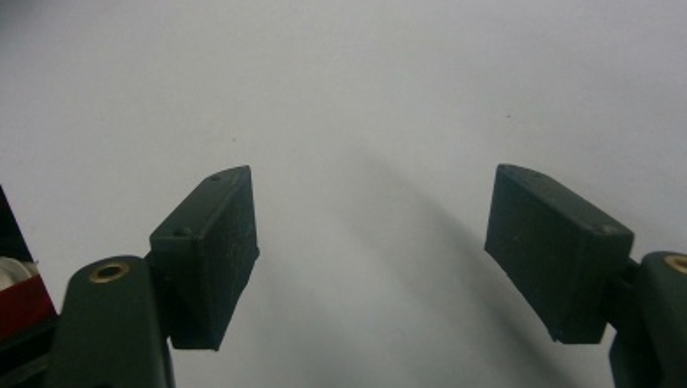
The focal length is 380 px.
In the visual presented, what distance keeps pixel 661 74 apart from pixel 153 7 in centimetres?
26.5

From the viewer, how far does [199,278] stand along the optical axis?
7.2 cm

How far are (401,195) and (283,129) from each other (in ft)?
0.209

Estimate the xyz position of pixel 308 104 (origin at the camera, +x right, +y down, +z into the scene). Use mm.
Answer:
(-16, -40, 173)

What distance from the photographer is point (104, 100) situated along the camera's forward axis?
221 millimetres

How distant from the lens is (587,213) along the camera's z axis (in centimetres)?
7.3

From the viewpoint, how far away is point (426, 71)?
0.527ft

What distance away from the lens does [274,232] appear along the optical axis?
0.502 ft

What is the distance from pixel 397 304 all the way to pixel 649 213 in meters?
0.082

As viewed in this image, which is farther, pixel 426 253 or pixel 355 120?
pixel 355 120

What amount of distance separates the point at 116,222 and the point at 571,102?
201 millimetres

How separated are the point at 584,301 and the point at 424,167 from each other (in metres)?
0.080

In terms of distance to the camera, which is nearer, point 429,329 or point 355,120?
point 429,329

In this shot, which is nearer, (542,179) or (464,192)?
(542,179)

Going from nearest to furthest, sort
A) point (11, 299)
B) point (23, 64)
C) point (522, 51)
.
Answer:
1. point (522, 51)
2. point (11, 299)
3. point (23, 64)

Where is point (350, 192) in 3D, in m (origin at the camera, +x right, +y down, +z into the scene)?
(0.003, -0.001, 0.149)

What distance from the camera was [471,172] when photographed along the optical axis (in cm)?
13.8

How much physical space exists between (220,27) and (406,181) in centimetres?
14.5

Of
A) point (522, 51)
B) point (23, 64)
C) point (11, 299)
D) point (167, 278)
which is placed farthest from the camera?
point (23, 64)

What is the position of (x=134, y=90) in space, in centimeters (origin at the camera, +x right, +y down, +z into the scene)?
(-11.8, -5.8, 21.6)

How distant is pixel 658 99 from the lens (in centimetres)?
12.8

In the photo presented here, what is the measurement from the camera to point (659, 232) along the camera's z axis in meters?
0.112

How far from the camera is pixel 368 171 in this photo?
0.494 ft
